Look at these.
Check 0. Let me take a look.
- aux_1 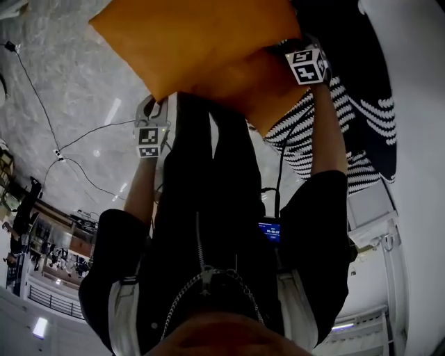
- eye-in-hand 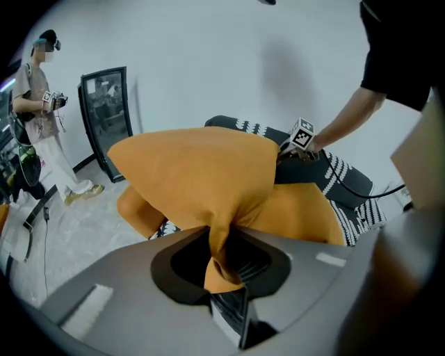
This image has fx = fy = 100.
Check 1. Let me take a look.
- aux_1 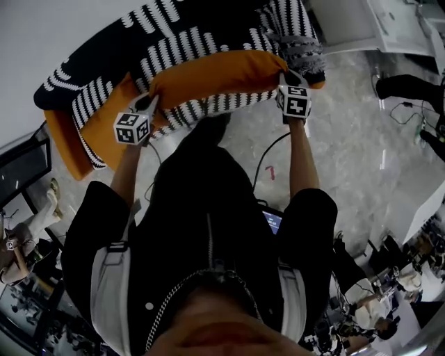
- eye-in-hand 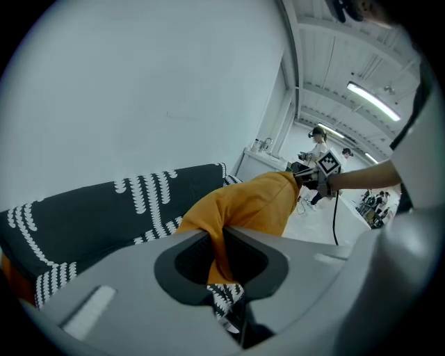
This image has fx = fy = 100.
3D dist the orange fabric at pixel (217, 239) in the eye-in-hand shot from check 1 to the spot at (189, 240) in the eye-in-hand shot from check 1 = 1.2 inches
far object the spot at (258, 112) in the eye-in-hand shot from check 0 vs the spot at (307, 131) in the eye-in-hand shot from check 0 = the spot at (258, 112) in the eye-in-hand shot from check 0
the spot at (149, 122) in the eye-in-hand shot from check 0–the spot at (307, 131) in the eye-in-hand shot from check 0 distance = 45.5 inches
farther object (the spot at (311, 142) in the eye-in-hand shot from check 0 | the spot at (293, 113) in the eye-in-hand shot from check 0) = the spot at (293, 113) in the eye-in-hand shot from check 0
